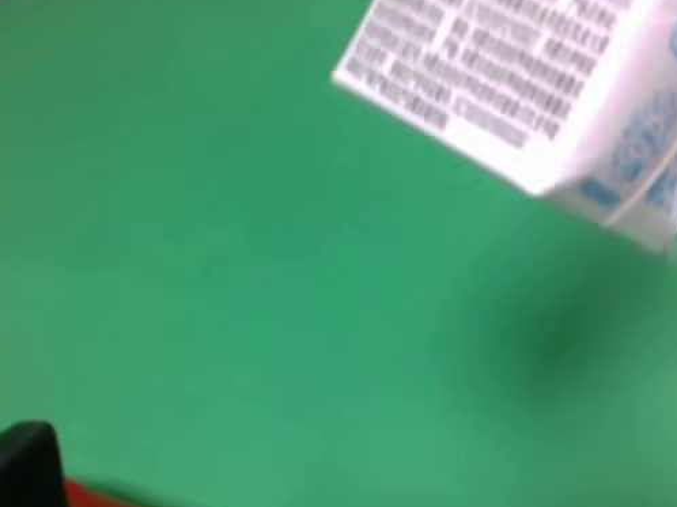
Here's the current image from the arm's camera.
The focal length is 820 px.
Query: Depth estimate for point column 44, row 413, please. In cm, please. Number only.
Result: 31.7
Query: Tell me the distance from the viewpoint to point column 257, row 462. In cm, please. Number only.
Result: 32.3
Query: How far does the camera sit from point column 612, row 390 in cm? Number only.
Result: 35.0
